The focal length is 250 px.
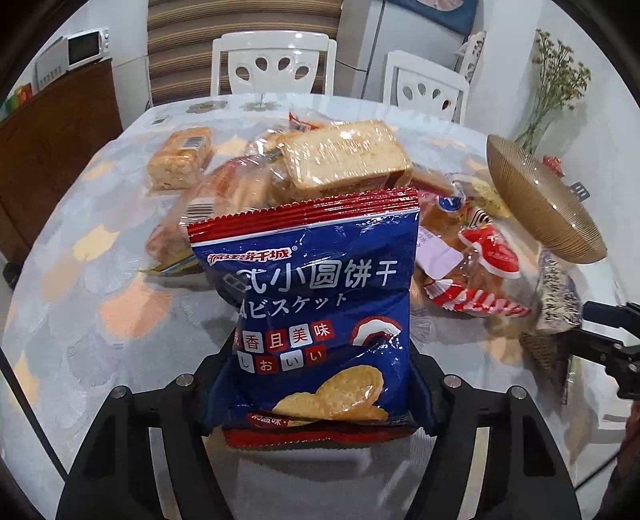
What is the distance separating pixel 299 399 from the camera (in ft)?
0.260

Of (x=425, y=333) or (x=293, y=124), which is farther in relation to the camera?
(x=293, y=124)

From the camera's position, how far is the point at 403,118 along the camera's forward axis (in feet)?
1.490

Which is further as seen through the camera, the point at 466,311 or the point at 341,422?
the point at 466,311

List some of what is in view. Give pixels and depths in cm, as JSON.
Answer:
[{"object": "blue biscuit packet", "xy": [315, 304], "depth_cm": 8.5}, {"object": "cake bar", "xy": [180, 158], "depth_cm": 17.5}]

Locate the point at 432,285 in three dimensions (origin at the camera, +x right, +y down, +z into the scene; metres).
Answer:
(0.060, 0.009, 0.117)

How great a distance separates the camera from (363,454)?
9.6 centimetres

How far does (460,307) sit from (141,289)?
0.646 feet

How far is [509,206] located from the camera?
0.239m

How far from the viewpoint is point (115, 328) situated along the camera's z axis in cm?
11.3

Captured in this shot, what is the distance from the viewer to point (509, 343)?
143mm

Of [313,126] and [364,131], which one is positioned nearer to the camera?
[364,131]

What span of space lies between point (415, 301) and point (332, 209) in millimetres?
102

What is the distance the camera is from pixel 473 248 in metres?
0.116

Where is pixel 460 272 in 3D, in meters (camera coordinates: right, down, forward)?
(0.076, 0.003, 0.114)

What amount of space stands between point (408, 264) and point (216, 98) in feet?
1.877

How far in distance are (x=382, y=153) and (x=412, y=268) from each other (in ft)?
0.273

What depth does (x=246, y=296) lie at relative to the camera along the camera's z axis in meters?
0.081
